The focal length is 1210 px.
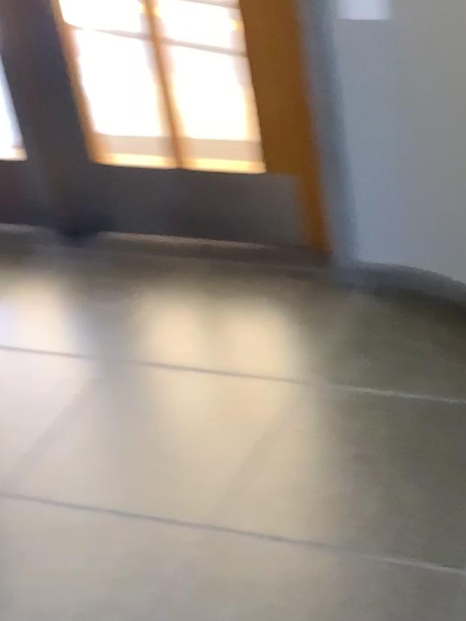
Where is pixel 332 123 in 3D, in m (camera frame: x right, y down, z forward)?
(0.33, -0.63, 4.05)

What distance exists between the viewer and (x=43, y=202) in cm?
496

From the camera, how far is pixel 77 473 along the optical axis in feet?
11.9

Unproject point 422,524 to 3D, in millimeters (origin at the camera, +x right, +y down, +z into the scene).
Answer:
(499, 565, 3206)

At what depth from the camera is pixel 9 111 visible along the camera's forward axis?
478 centimetres

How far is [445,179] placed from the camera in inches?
153

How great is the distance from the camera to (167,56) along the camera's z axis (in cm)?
436

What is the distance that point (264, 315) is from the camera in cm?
421

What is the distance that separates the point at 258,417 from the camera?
3.72 metres

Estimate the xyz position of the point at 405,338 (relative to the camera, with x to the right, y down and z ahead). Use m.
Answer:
(0.57, 0.09, 3.97)

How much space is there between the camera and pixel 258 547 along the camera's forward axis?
3237 mm

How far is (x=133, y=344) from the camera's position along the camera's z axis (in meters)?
4.18
